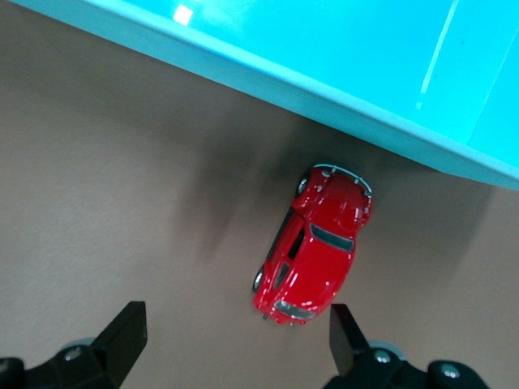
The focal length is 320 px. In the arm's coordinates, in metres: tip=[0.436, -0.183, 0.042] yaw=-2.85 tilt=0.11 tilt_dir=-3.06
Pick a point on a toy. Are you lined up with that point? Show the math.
Toy: at (300, 279)
Spot straight below the gripper: (236, 273)
Offset right in the image ≈ 0.036 m
Offset up in the image ≈ 0.007 m
Image right, in the arm's axes = (cos(yaw), sin(yaw)) = (cos(-2.85), sin(-2.85)) = (-0.958, -0.287)
Image up, in the arm's axes = (-sin(yaw), cos(yaw)) = (0.287, -0.958)
Move = offset right · image right + offset up · image up = 0.036 · (-0.958, -0.287) + 0.007 · (0.287, -0.958) = (-0.032, -0.017) m
Target = tip + move = (0.436, -0.183) + (-0.032, -0.017) = (0.404, -0.200) m
Length of the move = √((-0.032)² + (-0.017)²) = 0.036 m
Lined up (within 0.02 m)? 0.036 ≥ 0.02, so no
